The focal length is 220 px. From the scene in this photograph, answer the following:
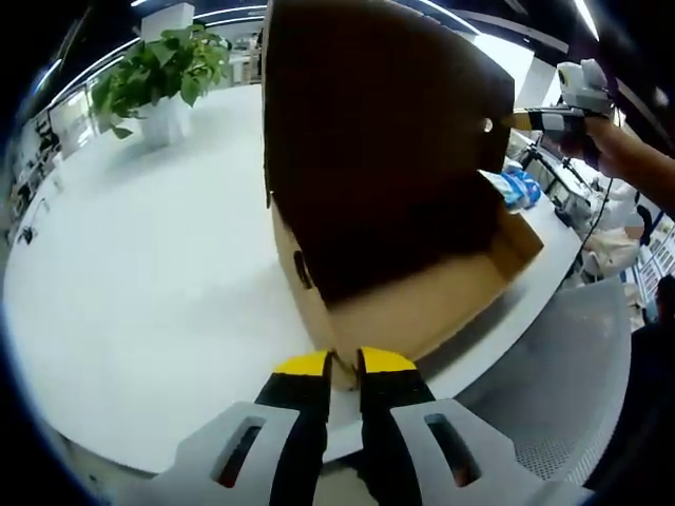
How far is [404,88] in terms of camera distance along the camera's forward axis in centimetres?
15.3

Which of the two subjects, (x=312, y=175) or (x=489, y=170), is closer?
(x=312, y=175)

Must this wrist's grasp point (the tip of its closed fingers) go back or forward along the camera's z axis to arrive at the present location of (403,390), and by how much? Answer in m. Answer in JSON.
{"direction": "back", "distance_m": 0.056}

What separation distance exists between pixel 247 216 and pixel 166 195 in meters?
0.17

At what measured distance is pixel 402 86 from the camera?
0.498 feet

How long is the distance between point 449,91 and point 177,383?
38.7 cm

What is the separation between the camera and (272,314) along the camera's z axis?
0.20m

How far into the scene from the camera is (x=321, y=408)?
61 millimetres

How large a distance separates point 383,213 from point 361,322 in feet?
0.41

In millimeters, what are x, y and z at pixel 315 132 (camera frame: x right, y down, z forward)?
(-23, -92, 154)

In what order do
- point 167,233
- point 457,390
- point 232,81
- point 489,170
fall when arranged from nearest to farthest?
point 457,390
point 167,233
point 489,170
point 232,81

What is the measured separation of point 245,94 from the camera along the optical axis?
0.63m

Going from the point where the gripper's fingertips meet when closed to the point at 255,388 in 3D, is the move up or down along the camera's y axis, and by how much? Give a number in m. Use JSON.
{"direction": "down", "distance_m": 0.069}

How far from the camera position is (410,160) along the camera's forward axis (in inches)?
8.51

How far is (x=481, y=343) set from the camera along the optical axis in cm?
21.2

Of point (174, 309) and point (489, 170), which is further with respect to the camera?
point (489, 170)

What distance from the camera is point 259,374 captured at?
0.536 feet

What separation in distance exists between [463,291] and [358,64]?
0.866 ft

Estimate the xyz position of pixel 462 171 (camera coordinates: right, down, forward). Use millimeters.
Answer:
(162, -111, 266)

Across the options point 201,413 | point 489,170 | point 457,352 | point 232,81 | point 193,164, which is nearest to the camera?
point 201,413

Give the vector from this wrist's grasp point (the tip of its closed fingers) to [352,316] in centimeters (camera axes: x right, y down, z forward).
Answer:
(0.9, 1.3, 8.5)

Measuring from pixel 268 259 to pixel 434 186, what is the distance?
0.22m

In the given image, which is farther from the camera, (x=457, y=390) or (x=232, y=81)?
(x=232, y=81)

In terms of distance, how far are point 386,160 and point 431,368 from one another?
213mm

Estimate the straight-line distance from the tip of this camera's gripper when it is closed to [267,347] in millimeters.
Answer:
96

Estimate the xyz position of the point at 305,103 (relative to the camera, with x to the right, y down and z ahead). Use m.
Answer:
(-0.029, -0.106, 0.134)

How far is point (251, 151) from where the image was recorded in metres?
0.37
